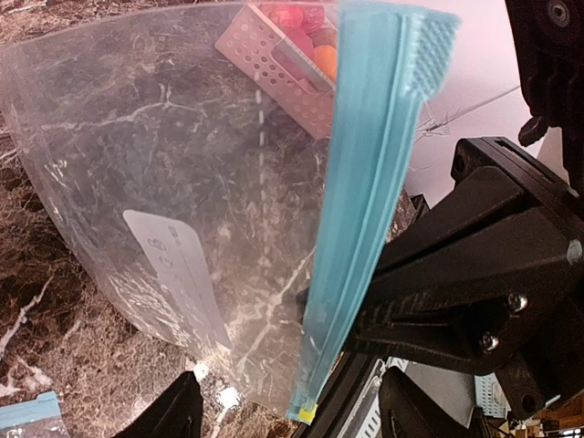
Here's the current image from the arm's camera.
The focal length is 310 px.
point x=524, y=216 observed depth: 7.0cm.
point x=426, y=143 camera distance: 60.2cm.
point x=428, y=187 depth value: 64.7cm.
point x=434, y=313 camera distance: 10.0cm.
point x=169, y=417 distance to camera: 6.6cm.
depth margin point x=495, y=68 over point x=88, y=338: 27.4cm.
